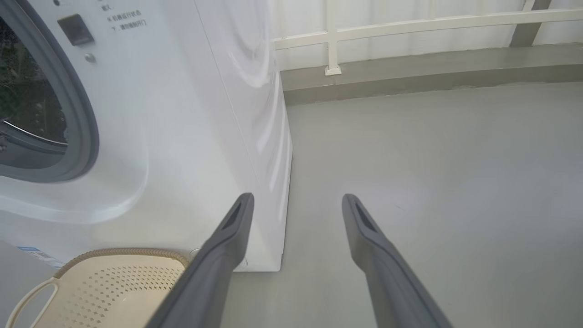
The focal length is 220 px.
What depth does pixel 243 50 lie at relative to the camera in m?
0.282

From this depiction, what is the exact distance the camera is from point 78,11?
0.161 meters

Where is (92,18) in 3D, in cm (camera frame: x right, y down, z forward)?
(-14.2, -10.5, 15.1)

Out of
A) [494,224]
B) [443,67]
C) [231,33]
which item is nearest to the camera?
[231,33]

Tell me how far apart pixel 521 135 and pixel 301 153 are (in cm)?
63.7

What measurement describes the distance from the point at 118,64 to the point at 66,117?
0.122m

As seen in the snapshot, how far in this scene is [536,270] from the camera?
369 mm

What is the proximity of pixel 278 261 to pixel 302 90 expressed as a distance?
68.9 cm

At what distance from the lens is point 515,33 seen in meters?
0.857

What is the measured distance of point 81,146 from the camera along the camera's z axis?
0.253 meters

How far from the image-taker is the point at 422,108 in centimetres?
77.7

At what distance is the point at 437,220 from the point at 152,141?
1.782ft

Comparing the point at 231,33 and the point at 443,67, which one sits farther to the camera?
the point at 443,67

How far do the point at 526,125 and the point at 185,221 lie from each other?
0.931 metres

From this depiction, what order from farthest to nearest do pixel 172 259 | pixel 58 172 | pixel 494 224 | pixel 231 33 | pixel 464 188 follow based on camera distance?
pixel 464 188, pixel 494 224, pixel 172 259, pixel 58 172, pixel 231 33

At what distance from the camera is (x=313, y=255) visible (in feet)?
1.536

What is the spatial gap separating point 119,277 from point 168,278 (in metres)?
0.107

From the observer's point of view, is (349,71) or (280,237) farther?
(349,71)

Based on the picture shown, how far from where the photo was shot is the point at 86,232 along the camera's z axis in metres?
0.362

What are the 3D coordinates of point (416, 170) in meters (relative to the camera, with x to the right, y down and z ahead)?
(0.334, 0.018, 0.585)

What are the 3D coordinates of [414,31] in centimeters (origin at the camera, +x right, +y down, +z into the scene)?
(46.1, -49.3, 80.9)

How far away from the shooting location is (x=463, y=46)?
908 mm
